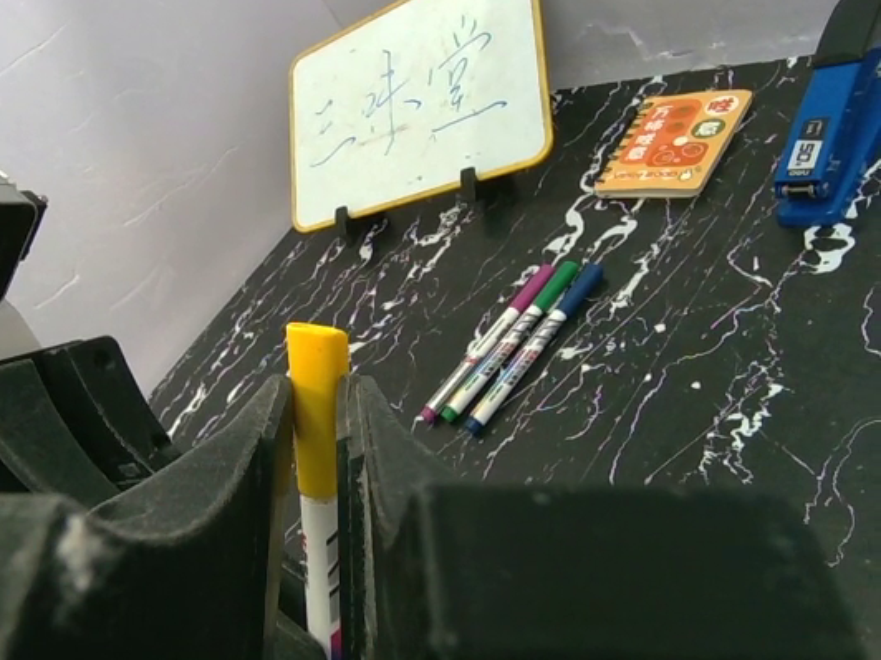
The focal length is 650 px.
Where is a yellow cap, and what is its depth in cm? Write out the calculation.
Location: (320, 364)
Edge pixels: (317, 326), (317, 498)
Apparent span = 498 − 326 = 172 px
Real span ≈ 4.0 cm
Depth = focal length × real span / apparent span = 650 × 4.0 / 172 = 15.1 cm
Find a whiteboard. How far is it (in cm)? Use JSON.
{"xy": [426, 91], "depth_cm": 61.7}
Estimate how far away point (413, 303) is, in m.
0.55
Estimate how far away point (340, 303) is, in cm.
61.9
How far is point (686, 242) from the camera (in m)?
0.42
